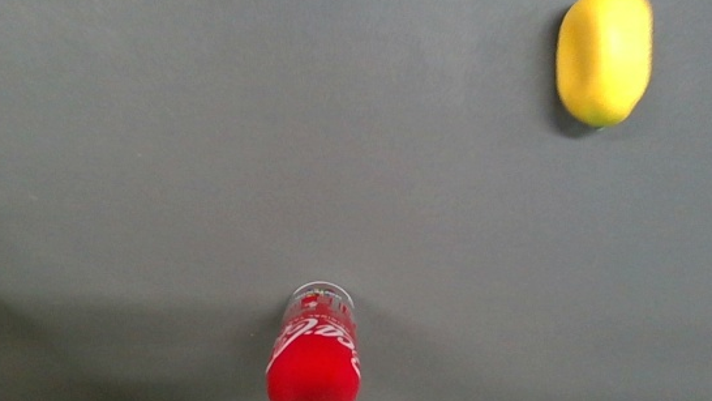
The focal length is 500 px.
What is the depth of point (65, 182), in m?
0.35
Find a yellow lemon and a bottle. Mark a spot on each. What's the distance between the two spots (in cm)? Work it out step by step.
Yellow lemon: at (604, 43), depth ~ 29.3 cm
Bottle: at (314, 363), depth ~ 23.5 cm
Gap across the image ~ 24.4 cm
Depth gap = 29.3 - 23.5 = 5.8 cm
Straight-line distance = sqrt(gap across the image**2 + depth gap**2) = sqrt(24.4**2 + 5.8**2) = 25.1 cm
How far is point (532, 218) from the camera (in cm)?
35.9
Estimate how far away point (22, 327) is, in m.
0.38
